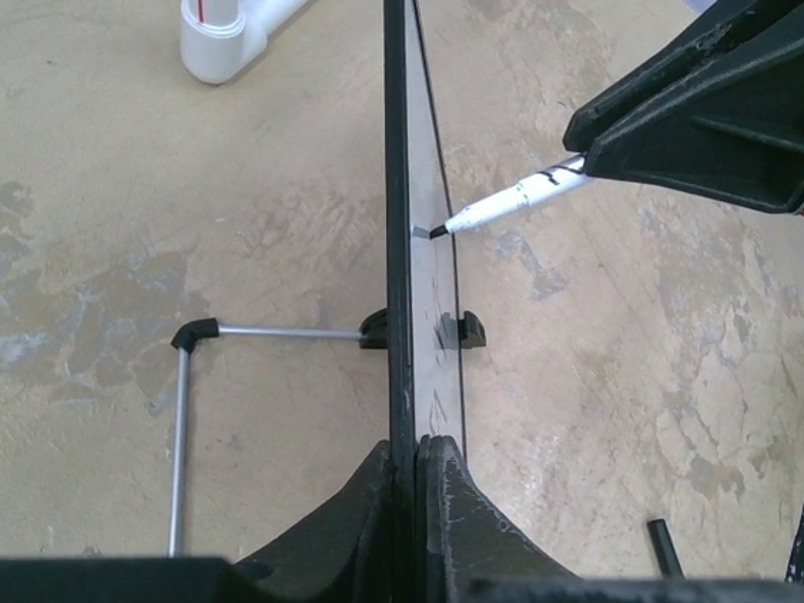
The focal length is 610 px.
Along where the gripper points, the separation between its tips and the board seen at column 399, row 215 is 4 cm.
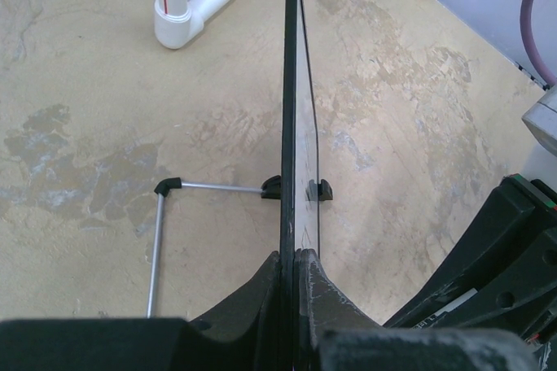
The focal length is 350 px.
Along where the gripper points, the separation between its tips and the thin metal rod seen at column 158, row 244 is 9 cm.
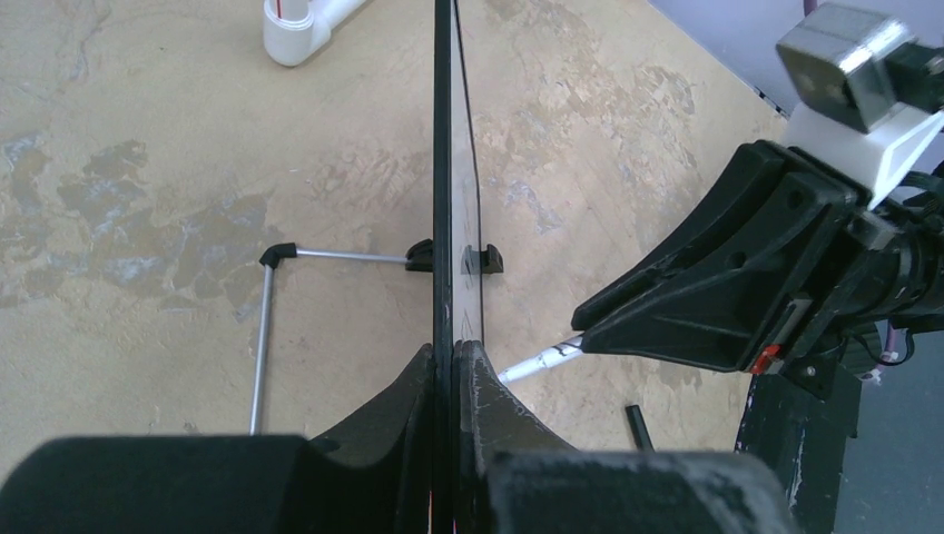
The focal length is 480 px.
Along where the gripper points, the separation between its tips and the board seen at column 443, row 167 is 4 cm.
